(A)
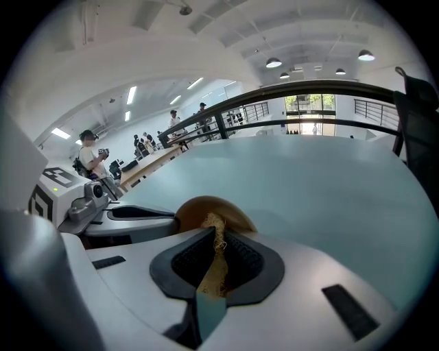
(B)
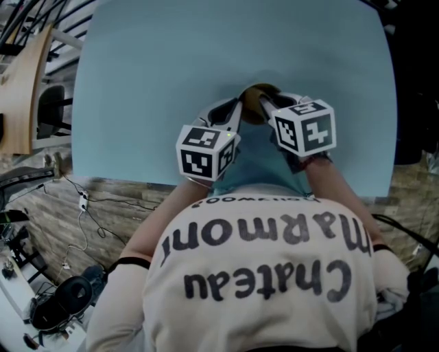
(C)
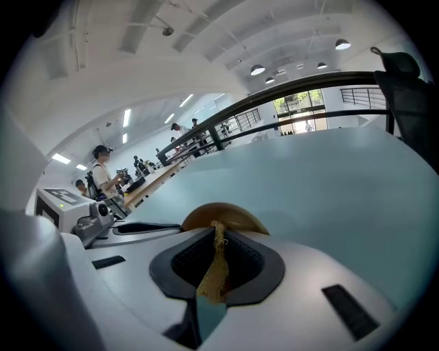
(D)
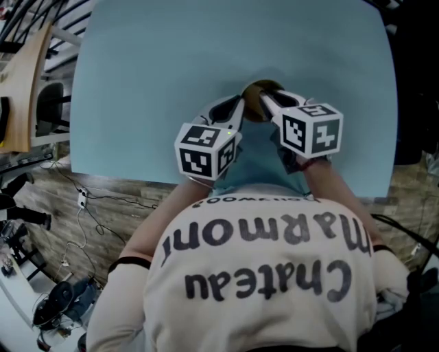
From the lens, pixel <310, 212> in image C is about 13 centimetres away.
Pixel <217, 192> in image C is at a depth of 31 centimetres.
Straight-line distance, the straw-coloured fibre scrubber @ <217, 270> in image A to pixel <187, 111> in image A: 711 centimetres.
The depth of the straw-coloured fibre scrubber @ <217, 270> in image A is 9 centimetres.
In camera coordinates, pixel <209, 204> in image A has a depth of 12 centimetres.
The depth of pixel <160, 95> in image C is 197 centimetres.
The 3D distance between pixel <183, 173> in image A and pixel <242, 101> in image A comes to 61 centimetres.
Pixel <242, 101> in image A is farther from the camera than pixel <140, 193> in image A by 18 centimetres.
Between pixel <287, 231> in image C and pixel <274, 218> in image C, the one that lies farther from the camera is pixel <274, 218> in image C.
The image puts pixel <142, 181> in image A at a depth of 54 centimetres.
